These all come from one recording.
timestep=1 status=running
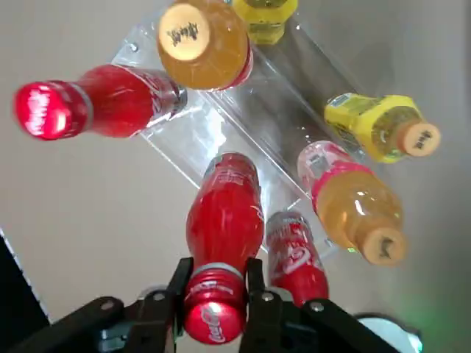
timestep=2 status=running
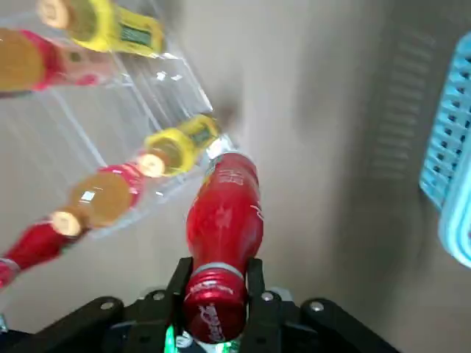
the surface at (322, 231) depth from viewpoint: 572 millimeters
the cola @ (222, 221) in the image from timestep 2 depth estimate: 168 millimeters
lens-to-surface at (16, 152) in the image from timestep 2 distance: 633 millimeters
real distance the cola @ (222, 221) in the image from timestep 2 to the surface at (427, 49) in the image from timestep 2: 459 millimeters
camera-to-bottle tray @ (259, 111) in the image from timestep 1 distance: 452 millimeters
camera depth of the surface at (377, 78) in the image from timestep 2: 458 millimeters
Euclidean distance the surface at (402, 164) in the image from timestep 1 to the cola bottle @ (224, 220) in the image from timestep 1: 409 millimeters
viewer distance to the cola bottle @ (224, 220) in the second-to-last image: 166 millimeters
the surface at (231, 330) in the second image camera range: 121 millimeters
